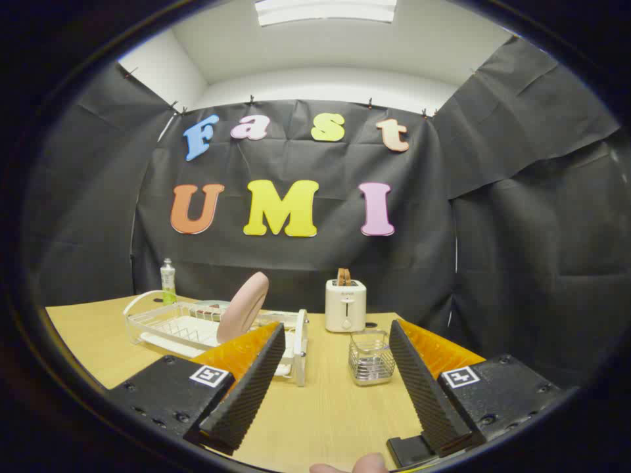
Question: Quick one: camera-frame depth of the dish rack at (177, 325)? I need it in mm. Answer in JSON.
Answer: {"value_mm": 469}

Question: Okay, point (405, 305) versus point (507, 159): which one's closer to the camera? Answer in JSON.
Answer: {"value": "point (507, 159)"}

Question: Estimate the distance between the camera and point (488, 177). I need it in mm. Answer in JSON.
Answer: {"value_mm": 636}

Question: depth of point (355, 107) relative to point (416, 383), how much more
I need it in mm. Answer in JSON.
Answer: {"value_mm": 1001}

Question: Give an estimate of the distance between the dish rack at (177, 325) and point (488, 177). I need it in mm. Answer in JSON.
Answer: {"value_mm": 1294}

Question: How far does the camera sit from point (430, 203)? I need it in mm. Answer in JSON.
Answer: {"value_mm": 952}

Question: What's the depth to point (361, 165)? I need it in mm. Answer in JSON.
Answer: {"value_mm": 1007}

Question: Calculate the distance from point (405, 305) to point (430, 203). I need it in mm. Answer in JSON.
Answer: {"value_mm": 603}

